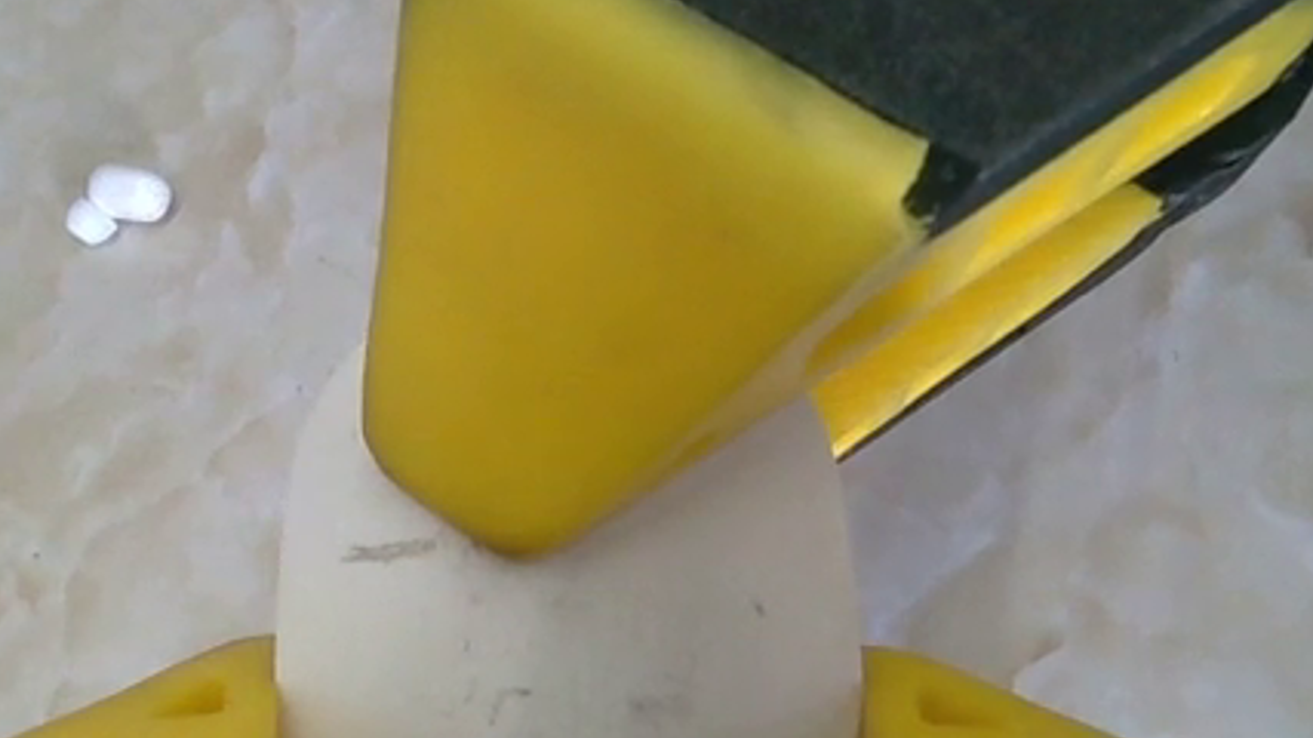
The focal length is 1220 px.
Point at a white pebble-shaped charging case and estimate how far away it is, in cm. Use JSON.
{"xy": [579, 690], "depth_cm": 7.5}
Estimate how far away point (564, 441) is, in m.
0.072
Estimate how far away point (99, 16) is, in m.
0.367
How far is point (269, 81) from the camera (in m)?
0.348
